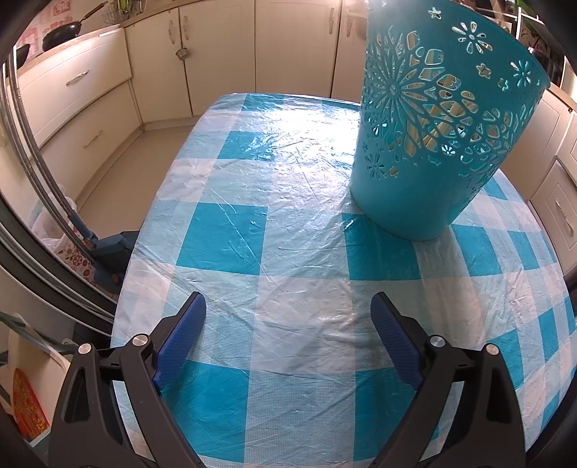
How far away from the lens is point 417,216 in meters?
0.133

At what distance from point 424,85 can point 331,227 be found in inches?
4.42

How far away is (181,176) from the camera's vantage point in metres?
0.182

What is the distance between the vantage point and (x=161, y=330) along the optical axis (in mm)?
76

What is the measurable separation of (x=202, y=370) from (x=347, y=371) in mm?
77

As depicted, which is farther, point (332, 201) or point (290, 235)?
point (332, 201)

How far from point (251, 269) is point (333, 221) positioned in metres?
0.069

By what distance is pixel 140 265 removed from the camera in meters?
0.127

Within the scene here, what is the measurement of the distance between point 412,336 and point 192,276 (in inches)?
4.85

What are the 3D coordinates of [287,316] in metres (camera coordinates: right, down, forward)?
(0.000, 0.046, 0.118)

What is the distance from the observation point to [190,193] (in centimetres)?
16.9

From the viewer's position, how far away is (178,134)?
105.8 centimetres

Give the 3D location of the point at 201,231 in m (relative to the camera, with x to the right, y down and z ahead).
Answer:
(-0.060, -0.002, 0.148)

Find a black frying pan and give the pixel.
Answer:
(62,34)

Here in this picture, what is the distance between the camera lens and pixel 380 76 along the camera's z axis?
92mm

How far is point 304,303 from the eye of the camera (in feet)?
0.402

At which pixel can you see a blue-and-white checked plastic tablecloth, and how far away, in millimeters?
(299,230), 154 millimeters

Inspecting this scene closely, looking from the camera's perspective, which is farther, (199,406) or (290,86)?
(290,86)

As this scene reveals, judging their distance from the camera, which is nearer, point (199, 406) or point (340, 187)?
point (199, 406)
